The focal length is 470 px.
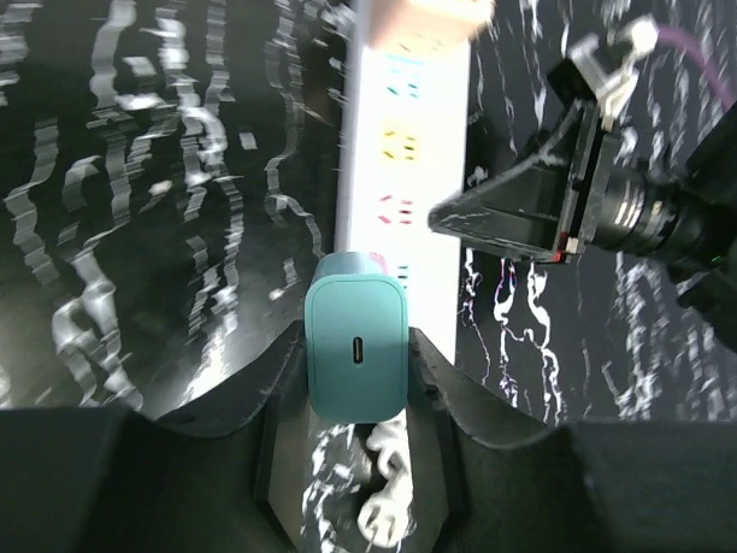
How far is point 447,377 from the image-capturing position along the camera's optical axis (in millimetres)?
102

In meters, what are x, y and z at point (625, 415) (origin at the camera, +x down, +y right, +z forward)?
(0.136, 0.253, 0.458)

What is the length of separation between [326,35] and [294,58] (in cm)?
3.2

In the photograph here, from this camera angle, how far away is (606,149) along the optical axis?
11.55 inches

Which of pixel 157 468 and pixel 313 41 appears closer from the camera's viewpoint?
pixel 157 468

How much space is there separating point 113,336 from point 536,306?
1.052ft

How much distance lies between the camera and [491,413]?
8.2cm

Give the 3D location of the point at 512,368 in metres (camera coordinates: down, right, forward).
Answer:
(0.076, 0.119, 0.387)

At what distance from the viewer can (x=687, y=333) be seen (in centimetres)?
51.5

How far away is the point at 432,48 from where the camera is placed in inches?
11.62

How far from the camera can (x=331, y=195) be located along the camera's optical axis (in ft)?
1.032

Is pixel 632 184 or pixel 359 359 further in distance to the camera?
pixel 632 184

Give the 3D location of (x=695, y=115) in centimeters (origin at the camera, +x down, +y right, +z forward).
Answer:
(-18.8, 38.0, 54.3)

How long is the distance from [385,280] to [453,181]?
0.713ft

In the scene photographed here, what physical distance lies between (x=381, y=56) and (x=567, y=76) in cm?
14.0

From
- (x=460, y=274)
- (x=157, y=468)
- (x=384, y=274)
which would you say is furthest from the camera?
(x=460, y=274)

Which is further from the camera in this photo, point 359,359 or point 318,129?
point 318,129

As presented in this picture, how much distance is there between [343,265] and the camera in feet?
0.448

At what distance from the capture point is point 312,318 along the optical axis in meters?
0.126

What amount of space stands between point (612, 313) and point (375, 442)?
283 mm

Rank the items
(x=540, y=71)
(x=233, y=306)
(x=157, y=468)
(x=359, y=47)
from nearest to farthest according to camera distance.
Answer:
1. (x=157, y=468)
2. (x=233, y=306)
3. (x=359, y=47)
4. (x=540, y=71)

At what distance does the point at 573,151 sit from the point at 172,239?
250 millimetres

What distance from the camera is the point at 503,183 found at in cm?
30.3
